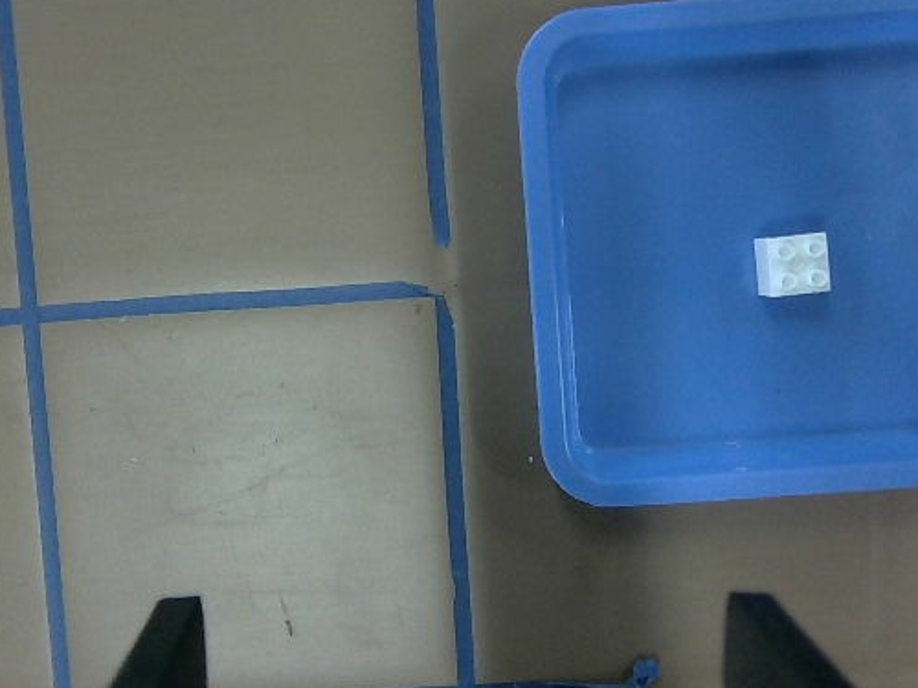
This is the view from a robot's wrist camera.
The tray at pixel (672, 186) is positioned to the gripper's right.
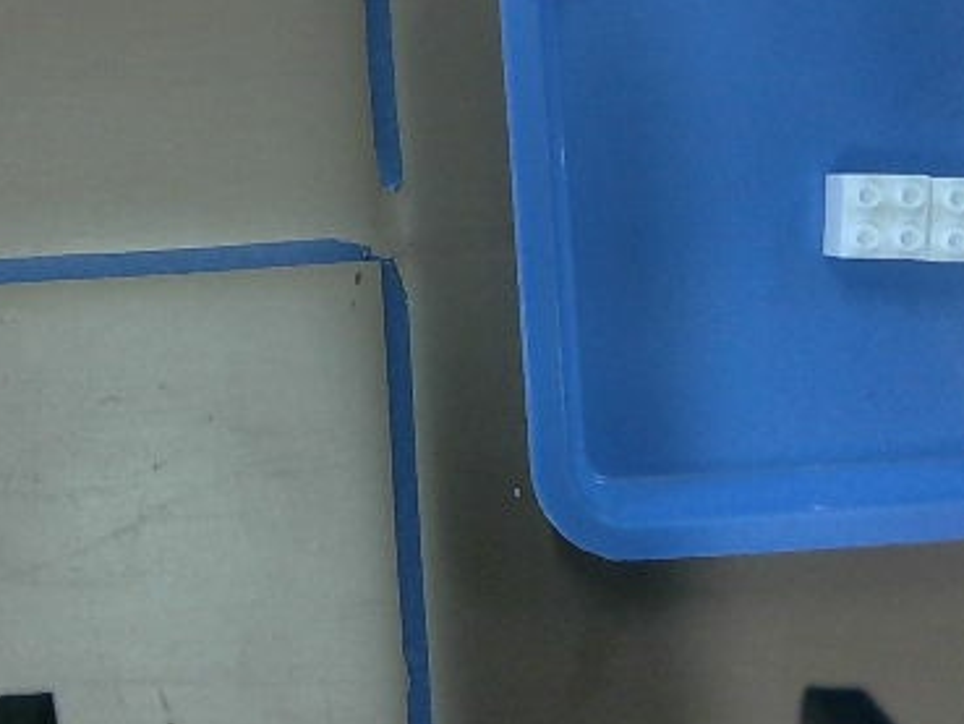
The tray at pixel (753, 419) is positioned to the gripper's right.
